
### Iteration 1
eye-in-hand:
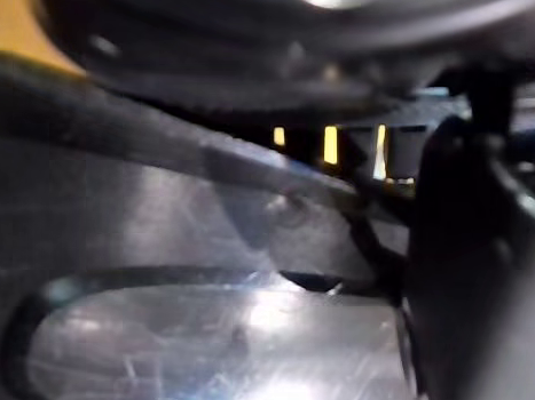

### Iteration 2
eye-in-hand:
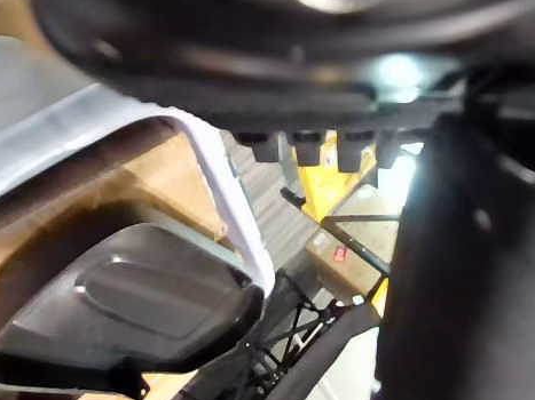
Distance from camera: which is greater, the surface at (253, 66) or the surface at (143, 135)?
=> the surface at (143, 135)
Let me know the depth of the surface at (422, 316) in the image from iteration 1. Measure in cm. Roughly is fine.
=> 7 cm
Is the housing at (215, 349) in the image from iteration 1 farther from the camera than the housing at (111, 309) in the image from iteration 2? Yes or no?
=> no
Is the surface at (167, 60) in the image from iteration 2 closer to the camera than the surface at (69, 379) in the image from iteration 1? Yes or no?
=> yes
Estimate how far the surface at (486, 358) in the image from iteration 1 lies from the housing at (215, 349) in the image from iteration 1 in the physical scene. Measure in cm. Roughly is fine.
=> 5 cm
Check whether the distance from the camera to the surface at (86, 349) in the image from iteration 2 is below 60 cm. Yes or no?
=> yes
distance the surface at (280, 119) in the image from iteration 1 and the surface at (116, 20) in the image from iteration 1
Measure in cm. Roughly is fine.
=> 3 cm
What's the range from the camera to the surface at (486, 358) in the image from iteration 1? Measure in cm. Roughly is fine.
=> 5 cm
